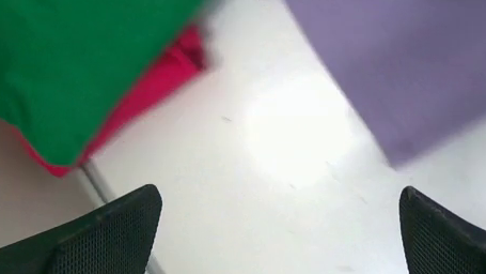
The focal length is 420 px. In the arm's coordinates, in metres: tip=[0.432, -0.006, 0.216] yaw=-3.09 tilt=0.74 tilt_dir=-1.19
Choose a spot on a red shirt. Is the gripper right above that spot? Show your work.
Red shirt: at (160, 82)
Spot straight below the gripper: (358, 119)
Gap right in the picture ~ -0.159 m
Gap up in the picture ~ 0.028 m
Picture right, in the arm's axes = (cos(yaw), sin(yaw)) = (cos(-3.09), sin(-3.09)) = (-0.999, -0.052)
Picture up, in the arm's axes = (-sin(yaw), cos(yaw)) = (0.052, -0.999)
Move = gap right * picture right + gap up * picture up = -0.159 * (-0.999, -0.052) + 0.028 * (0.052, -0.999) = (0.160, -0.020) m
Target = tip + move = (0.432, -0.006) + (0.160, -0.020) = (0.592, -0.026) m
Distance to move = sqrt(0.160**2 + (-0.020)**2) = 0.161 m
Lined up (within 0.02 m)? 0.161 >= 0.02, so no
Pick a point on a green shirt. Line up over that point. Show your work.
Green shirt: at (68, 13)
Spot straight below the gripper: (358, 119)
Gap right in the picture ~ -0.221 m
Gap up in the picture ~ 0.083 m
Picture right, in the arm's axes = (cos(yaw), sin(yaw)) = (cos(-3.09), sin(-3.09)) = (-0.999, -0.052)
Picture up, in the arm's axes = (-sin(yaw), cos(yaw)) = (0.052, -0.999)
Move = gap right * picture right + gap up * picture up = -0.221 * (-0.999, -0.052) + 0.083 * (0.052, -0.999) = (0.225, -0.071) m
Target = tip + move = (0.432, -0.006) + (0.225, -0.071) = (0.657, -0.077) m
Distance to move = sqrt(0.225**2 + (-0.071)**2) = 0.236 m
Lined up to begin with (within 0.02 m)? 0.236 >= 0.02, so no
